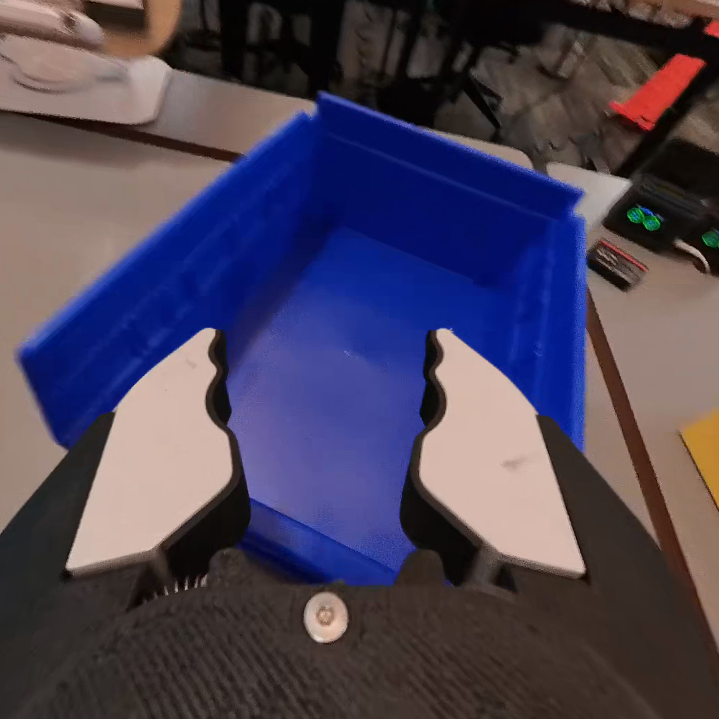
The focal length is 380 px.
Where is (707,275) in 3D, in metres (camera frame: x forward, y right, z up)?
(0.469, 0.390, 0.096)

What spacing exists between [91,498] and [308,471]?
0.173 metres

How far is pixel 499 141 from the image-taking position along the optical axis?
2138 mm

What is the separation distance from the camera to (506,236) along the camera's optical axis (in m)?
0.329

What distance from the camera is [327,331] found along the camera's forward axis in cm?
29.3

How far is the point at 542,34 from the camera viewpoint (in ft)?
5.837

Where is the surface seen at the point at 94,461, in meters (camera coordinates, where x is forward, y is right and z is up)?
(0.072, -0.054, -0.021)

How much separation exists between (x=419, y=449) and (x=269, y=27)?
2.353 metres

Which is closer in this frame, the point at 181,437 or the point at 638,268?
the point at 181,437

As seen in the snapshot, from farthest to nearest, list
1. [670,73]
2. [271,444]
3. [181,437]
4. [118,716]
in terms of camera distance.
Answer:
[670,73] → [271,444] → [181,437] → [118,716]

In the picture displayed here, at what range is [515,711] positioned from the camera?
4.5 cm

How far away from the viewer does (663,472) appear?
30.2 centimetres

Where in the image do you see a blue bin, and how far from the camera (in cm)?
(176, 273), 19.4 cm

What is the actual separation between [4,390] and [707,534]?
46.8cm

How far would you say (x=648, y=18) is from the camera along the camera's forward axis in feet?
4.379

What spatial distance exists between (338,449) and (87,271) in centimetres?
23.5

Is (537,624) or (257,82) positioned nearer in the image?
(537,624)

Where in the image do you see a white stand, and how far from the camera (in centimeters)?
(36,83), 37.3 centimeters

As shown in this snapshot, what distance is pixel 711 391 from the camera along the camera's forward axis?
363 mm
